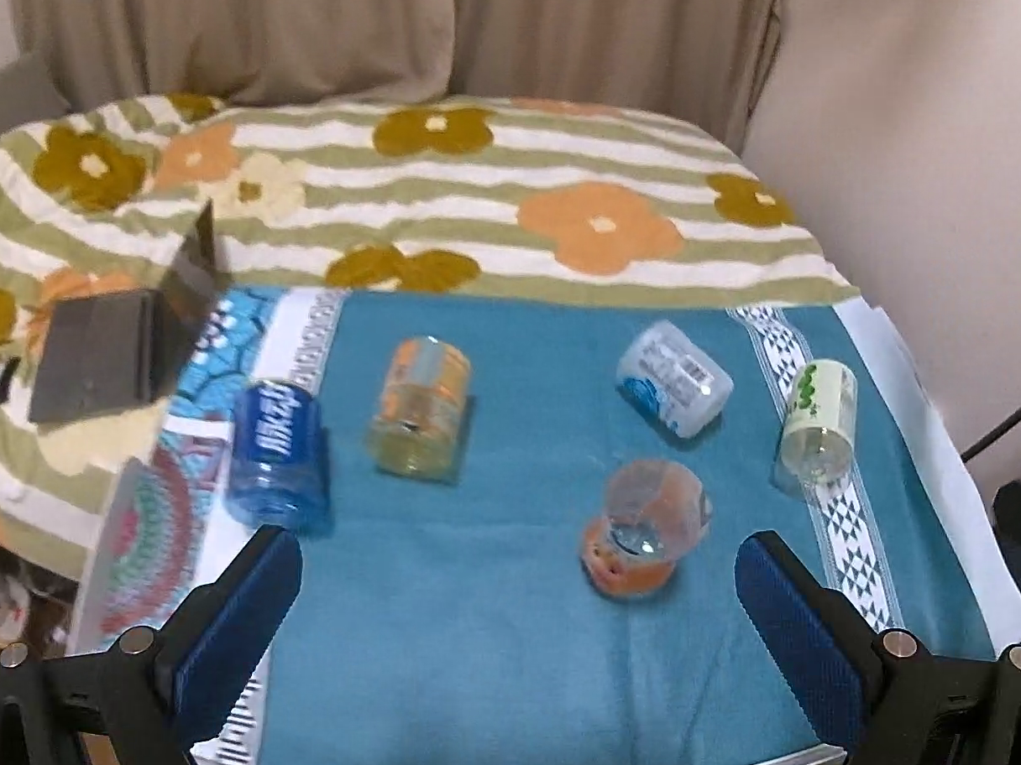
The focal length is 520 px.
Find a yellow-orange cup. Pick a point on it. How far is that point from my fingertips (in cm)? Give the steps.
Where the fingertips would meet: pixel (519, 518), depth ≈ 13.1 cm
Yellow-orange cup: pixel (421, 408), depth ≈ 32.5 cm
Forward = object depth - fingertip depth = 32.5 - 13.1 = 19.4 cm
Right of the fingertips ≈ -6.3 cm
Down from the fingertips ≈ -1.9 cm
Total distance = √(forward² + right² + down²) = √(19.4² + (-6.3)² + (-1.9)²) = 20.5 cm
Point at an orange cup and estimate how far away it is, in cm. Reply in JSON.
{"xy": [643, 533], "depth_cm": 26.3}
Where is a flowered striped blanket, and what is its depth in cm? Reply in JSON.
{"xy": [442, 206], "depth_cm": 88.3}
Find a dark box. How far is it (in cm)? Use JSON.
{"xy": [106, 366], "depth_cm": 59.2}
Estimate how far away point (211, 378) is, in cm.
38.7
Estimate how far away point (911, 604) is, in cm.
30.9
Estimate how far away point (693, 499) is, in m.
0.27
